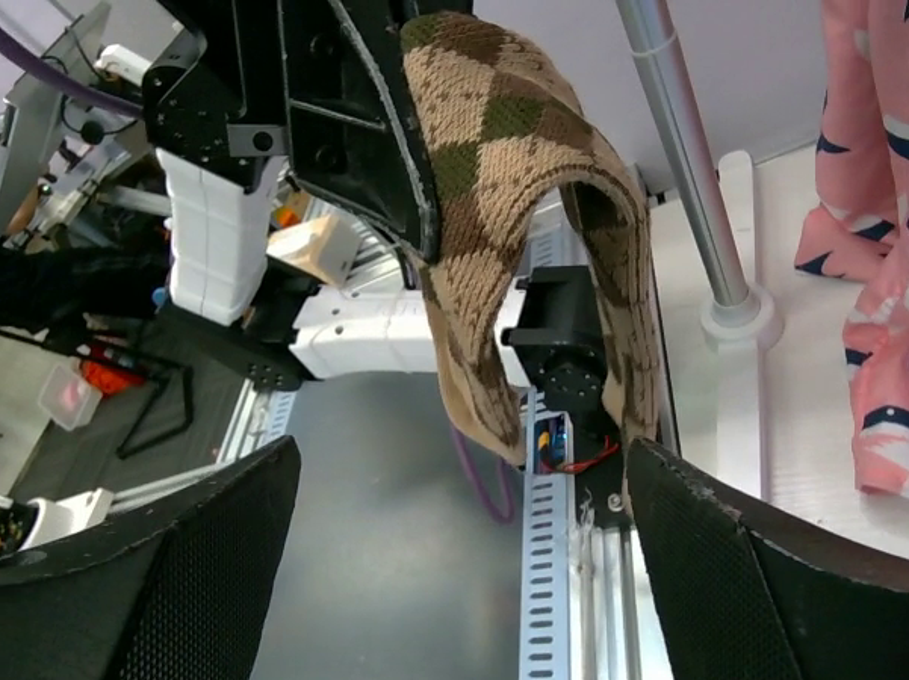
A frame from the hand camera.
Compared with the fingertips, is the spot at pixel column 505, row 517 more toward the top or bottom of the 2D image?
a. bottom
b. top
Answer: a.
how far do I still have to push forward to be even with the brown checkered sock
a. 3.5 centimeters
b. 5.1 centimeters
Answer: a.
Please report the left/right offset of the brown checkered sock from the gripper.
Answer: right by 1.1 centimeters
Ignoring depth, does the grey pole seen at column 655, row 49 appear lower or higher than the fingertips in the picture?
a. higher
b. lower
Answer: a.
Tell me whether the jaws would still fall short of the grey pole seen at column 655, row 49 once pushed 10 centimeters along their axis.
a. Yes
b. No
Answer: a.
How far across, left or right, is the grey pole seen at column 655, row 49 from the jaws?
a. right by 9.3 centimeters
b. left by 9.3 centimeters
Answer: a.
